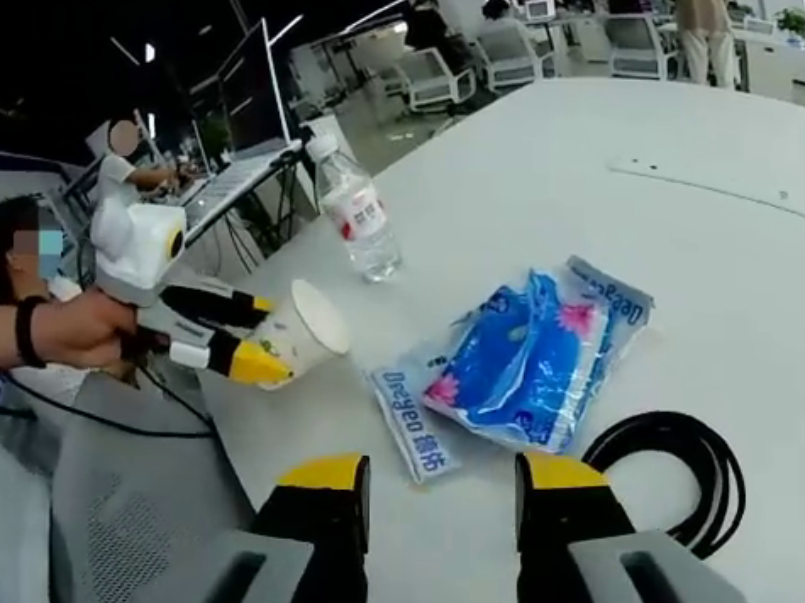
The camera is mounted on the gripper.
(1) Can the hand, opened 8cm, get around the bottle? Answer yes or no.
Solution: yes
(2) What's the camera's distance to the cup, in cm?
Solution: 25.3cm
